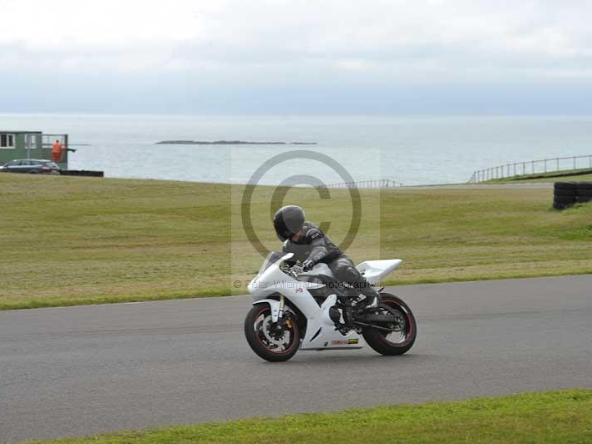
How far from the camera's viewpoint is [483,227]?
1280 inches

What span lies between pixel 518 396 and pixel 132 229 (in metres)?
26.2

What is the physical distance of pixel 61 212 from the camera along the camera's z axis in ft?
125

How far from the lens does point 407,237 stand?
31.0 m

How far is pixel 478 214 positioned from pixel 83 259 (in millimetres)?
15517

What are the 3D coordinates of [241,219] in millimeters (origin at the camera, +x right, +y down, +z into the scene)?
(-2025, -78, 37396)

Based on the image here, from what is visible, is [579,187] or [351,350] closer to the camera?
[351,350]

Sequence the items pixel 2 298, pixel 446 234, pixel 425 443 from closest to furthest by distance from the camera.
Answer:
pixel 425 443 < pixel 2 298 < pixel 446 234

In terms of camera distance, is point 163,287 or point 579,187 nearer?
point 163,287

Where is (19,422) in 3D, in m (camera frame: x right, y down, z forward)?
(-2.20, 1.60, 7.99)

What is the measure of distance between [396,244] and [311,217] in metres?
6.77

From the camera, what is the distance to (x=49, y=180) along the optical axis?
48397 millimetres

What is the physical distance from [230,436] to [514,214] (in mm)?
29188

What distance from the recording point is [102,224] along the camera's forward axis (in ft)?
114

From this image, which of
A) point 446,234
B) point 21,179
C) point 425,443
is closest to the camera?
point 425,443

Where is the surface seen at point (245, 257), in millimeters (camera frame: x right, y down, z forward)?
(-1334, 945, 26686)

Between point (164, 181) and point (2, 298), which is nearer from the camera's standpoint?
point (2, 298)

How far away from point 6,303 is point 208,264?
849cm

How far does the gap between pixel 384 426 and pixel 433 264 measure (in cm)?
1566

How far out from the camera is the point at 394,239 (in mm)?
30832

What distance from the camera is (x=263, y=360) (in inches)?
421

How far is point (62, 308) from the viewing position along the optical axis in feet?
50.7

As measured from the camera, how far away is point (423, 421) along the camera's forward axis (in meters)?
7.77
